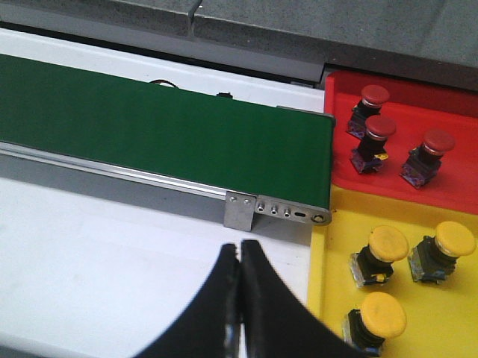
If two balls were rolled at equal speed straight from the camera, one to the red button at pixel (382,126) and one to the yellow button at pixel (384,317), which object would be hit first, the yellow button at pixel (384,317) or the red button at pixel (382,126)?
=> the yellow button
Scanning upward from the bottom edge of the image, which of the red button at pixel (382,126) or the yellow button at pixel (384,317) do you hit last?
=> the red button
